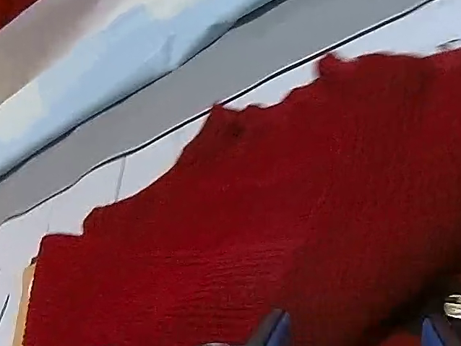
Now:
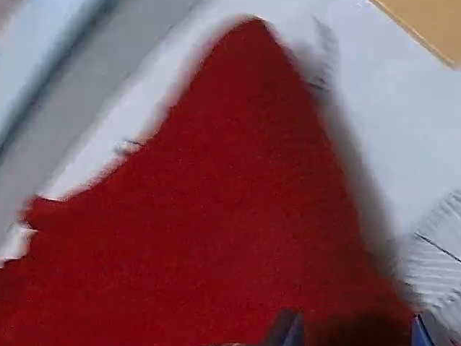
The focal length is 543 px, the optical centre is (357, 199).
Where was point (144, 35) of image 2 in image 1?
out of view
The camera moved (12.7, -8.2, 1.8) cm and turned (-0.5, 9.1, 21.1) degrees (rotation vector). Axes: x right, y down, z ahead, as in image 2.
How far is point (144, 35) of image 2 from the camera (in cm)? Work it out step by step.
Same point in image 1: out of view, so can't triangulate
Estimated depth ~ 38.9 cm
